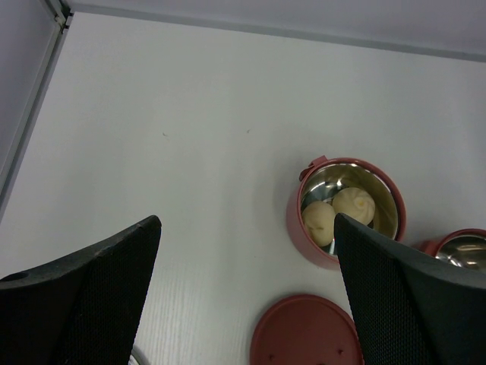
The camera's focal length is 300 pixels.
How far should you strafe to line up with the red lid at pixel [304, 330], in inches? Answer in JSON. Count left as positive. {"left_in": -3.0}
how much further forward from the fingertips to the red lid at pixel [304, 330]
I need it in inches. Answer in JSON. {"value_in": 0.6}
